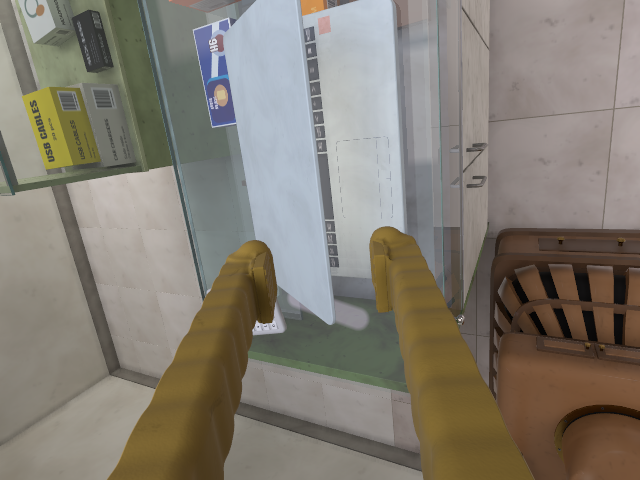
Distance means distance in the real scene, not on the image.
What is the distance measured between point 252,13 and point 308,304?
1.111ft

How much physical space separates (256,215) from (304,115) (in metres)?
0.24

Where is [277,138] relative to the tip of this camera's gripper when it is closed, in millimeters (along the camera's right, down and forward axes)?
(-50, -134, 205)

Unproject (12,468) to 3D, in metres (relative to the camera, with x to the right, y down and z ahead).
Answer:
(-1.698, 1.262, 2.104)

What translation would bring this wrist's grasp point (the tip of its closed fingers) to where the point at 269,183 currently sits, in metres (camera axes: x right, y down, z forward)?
(-0.067, -0.090, 0.261)

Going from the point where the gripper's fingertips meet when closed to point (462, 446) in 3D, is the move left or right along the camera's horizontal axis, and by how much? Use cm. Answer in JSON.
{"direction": "right", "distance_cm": 2.8}

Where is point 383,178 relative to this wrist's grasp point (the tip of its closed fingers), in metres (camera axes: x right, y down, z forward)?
(0.081, -0.097, 0.260)

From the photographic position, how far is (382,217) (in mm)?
510

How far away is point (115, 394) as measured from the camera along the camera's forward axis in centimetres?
264.4

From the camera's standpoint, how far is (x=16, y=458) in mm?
2172

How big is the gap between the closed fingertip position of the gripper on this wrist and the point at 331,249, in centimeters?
32.6

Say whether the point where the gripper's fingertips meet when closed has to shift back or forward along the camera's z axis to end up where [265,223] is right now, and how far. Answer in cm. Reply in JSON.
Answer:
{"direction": "forward", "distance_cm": 31.3}

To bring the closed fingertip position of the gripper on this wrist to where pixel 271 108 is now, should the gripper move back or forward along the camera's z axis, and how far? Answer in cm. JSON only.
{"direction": "forward", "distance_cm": 20.0}

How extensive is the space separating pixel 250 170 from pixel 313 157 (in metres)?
0.20

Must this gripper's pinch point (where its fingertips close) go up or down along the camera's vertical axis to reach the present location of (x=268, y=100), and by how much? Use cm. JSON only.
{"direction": "up", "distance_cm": 17.7}

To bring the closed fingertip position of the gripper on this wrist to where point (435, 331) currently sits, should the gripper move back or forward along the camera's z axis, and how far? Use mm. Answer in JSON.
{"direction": "back", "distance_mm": 111}

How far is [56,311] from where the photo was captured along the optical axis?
8.326 ft

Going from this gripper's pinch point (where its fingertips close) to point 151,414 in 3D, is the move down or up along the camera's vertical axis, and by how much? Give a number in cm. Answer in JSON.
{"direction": "down", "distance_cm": 2.8}

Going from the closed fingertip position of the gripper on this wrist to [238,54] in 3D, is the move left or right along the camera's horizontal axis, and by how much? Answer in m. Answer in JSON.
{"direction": "left", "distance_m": 0.105}

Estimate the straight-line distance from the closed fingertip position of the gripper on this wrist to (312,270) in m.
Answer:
0.20
